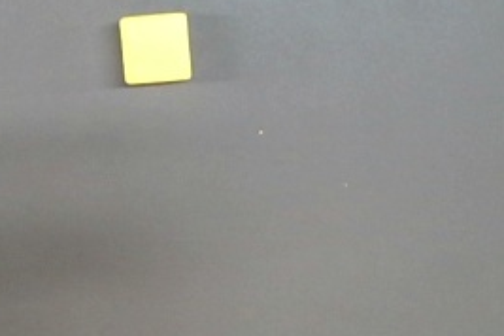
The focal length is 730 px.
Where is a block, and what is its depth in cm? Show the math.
Location: (155, 42)
Edge pixels: (152, 13), (158, 81)
Size in pixels = √((158 − 152)² + (81 − 13)²) = 68 px
Real size ≈ 5.0 cm
Depth = focal length × real size / size in pixels = 730 × 5.0 / 68 = 53.7 cm
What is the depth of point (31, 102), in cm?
58.7
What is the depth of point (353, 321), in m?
0.604
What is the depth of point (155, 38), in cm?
53.6
